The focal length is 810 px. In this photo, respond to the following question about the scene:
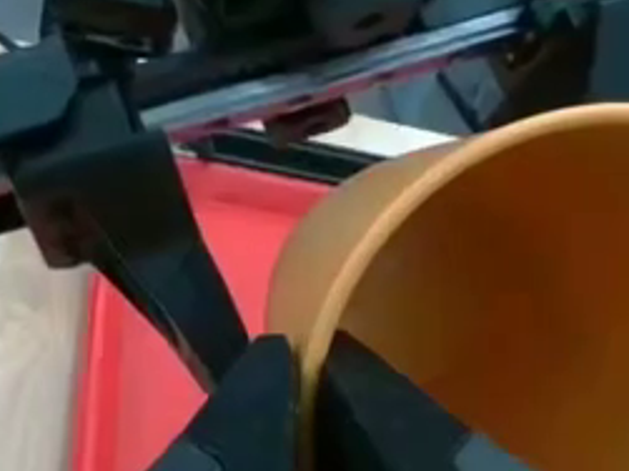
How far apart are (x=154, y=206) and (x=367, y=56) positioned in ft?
0.206

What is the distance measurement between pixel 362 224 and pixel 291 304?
18mm

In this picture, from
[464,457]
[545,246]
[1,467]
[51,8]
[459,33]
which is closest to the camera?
[464,457]

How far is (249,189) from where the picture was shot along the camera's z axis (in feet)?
1.852

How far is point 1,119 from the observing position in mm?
144

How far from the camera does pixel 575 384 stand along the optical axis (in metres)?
0.149

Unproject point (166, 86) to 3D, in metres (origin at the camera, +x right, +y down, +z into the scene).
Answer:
(-0.032, -0.032, 0.169)

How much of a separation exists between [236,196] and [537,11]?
15.10 inches

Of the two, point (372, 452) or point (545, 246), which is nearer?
point (372, 452)

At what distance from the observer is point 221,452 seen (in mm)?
71

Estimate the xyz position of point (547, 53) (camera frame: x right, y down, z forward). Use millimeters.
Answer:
(52, -42, 192)

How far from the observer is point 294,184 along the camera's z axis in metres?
0.580

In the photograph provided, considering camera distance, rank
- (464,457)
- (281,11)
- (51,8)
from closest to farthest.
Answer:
(464,457) < (281,11) < (51,8)

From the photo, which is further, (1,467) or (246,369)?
(1,467)

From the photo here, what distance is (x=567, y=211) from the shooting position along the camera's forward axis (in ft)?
0.460

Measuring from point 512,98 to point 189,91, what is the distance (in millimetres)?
85

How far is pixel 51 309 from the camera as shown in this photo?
1.394ft

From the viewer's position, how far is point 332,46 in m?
0.177

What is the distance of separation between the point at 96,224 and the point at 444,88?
341.2cm

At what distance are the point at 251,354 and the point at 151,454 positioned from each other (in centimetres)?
29.3

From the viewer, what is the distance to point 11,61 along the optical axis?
0.485 ft

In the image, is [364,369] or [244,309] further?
[244,309]

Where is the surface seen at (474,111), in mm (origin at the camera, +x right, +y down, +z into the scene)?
(628, -500, 3361)
